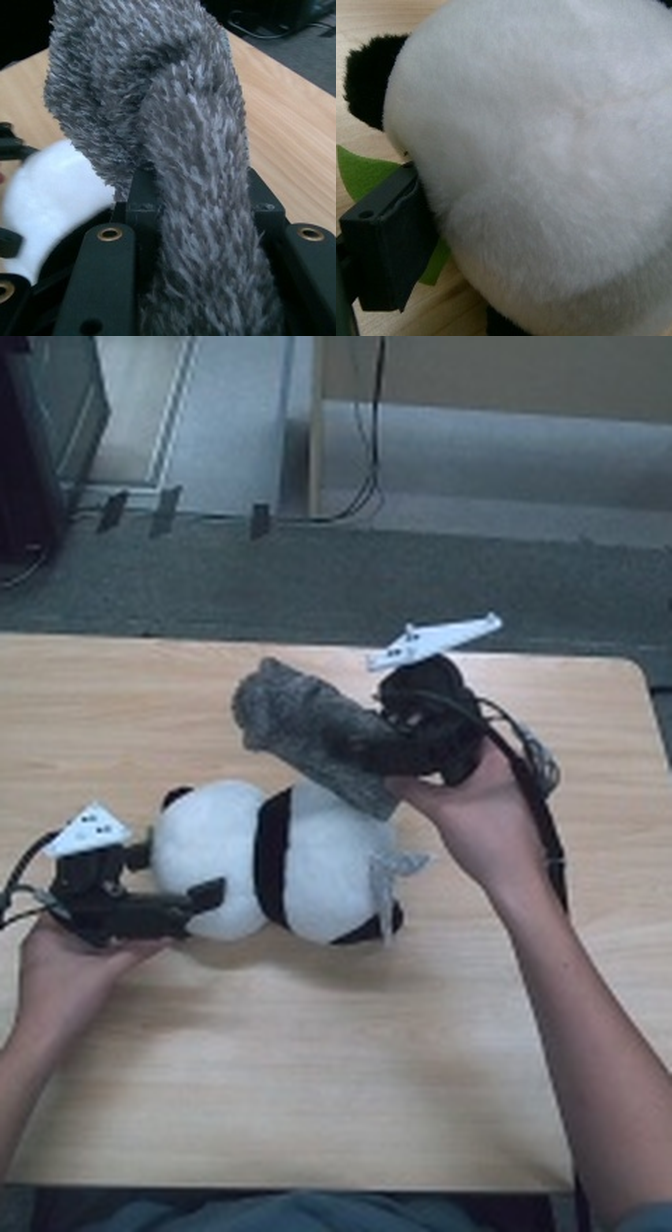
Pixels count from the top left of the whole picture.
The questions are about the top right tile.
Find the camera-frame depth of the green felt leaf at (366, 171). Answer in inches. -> 4.3 inches.
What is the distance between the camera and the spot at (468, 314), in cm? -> 12.9 centimeters.
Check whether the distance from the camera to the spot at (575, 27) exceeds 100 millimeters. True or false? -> False.
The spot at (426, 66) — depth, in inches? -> 3.1 inches.
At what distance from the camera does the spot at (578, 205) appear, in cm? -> 7.0 centimeters.
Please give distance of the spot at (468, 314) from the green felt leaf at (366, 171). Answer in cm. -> 7.1 centimeters.
